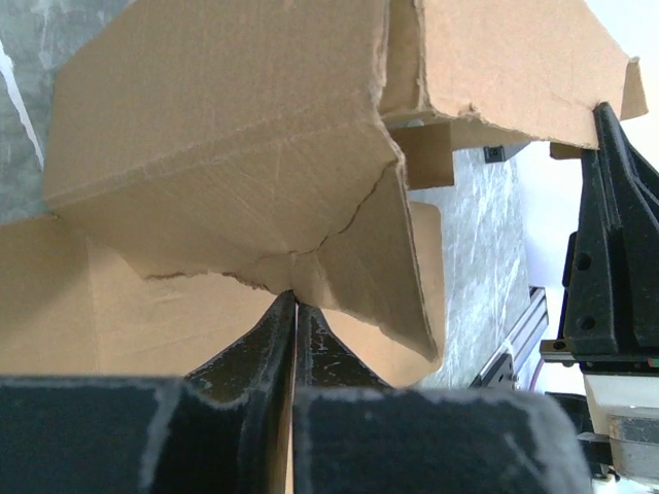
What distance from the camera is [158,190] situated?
13.1 cm

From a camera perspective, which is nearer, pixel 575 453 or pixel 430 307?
pixel 575 453

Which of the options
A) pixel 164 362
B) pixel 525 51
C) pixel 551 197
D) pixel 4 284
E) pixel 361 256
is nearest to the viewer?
pixel 361 256

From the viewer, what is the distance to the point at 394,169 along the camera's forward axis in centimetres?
8.4

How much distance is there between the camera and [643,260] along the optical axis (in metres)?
0.214

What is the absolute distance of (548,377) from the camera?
2.451 ft

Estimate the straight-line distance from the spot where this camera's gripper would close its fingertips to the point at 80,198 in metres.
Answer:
0.092

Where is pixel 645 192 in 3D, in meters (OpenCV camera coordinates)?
(0.162, -0.028, 0.231)

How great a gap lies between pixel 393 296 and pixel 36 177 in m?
0.170

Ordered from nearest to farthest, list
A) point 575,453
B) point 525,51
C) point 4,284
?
point 575,453 < point 525,51 < point 4,284

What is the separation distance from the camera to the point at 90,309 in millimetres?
207

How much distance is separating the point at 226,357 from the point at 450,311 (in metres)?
0.435

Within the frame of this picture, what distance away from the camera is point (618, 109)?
0.269 meters

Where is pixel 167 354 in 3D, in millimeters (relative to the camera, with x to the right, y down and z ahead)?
(-88, 58, 236)

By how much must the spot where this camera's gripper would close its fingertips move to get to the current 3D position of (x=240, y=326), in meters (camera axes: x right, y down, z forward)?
(-0.045, 0.031, 0.126)

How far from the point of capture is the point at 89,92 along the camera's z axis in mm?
163

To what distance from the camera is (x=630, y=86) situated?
0.953 ft

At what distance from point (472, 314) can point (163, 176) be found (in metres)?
0.480

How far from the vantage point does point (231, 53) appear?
0.336 feet

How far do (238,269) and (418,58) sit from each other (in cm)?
10.9

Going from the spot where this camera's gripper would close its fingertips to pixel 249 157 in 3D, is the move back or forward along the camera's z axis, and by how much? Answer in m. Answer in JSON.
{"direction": "back", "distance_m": 0.050}

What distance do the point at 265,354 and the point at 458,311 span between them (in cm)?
45.0

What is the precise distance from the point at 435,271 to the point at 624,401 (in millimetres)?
255

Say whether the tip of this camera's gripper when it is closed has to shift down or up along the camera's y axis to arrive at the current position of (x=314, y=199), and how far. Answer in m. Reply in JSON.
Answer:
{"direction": "up", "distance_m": 0.030}

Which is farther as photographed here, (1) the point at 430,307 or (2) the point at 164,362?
(1) the point at 430,307

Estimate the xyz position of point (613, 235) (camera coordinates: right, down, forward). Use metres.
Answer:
(0.142, -0.006, 0.225)

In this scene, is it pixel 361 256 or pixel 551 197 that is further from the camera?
pixel 551 197
